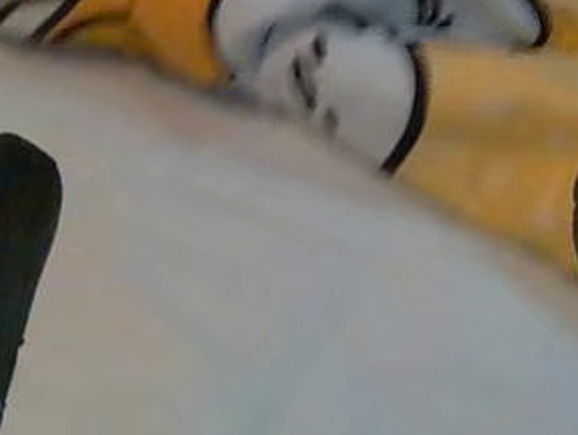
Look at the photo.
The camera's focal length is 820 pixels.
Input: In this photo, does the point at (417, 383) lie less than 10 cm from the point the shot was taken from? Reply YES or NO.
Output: NO
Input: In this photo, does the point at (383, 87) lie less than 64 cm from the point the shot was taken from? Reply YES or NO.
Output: YES
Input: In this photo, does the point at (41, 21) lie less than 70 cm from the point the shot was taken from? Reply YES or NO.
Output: YES
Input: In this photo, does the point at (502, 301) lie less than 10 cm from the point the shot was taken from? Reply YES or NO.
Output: NO
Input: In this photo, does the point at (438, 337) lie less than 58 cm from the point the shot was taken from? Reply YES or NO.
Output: YES
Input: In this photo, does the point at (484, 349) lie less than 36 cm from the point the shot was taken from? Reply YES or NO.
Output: YES
